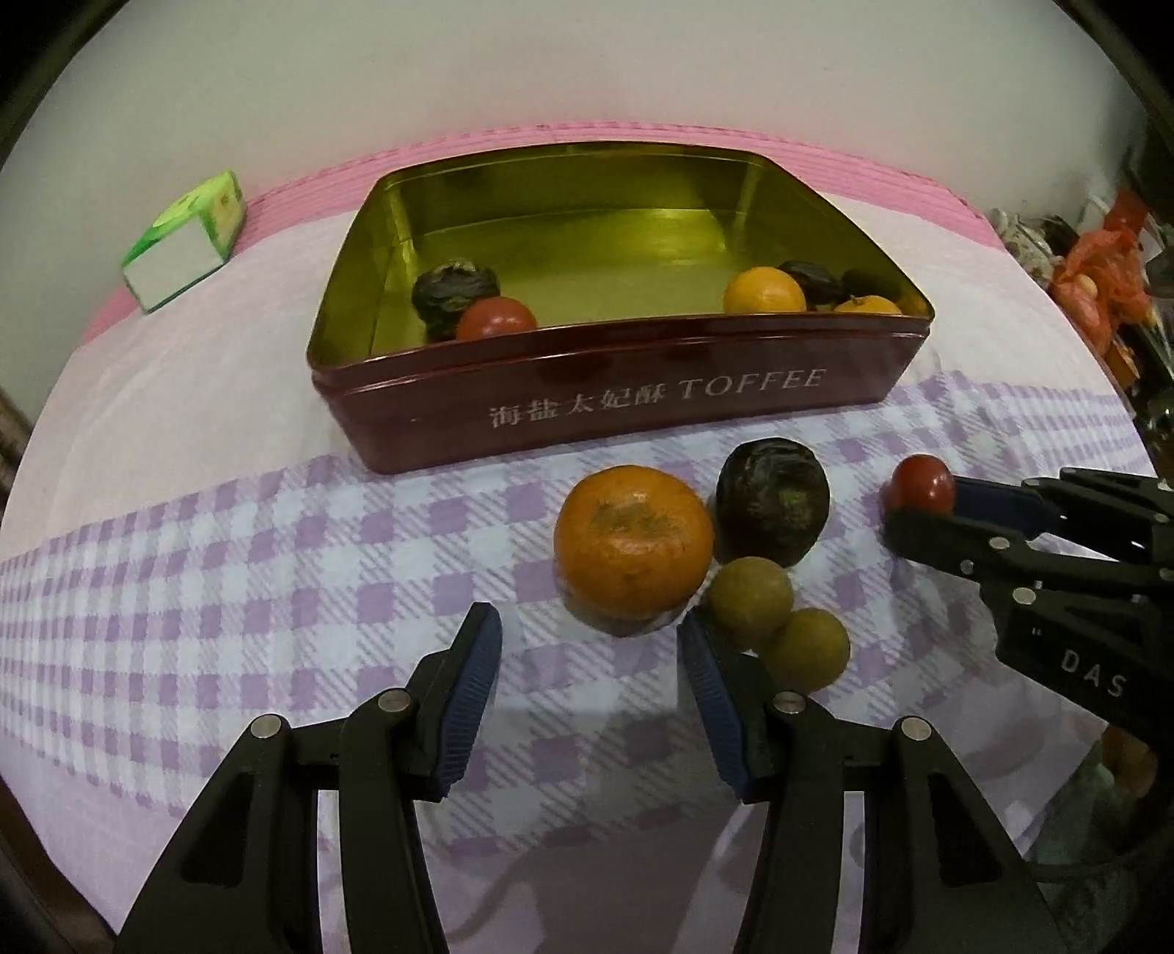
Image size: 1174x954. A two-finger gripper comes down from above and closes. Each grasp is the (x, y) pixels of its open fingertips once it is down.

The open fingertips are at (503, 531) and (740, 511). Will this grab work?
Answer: No

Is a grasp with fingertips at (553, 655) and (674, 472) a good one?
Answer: Yes

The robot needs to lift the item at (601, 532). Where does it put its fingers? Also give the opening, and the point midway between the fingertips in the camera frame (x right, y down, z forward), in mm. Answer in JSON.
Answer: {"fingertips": [[596, 683], [646, 460]], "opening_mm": 70, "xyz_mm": [10, 19, 127]}

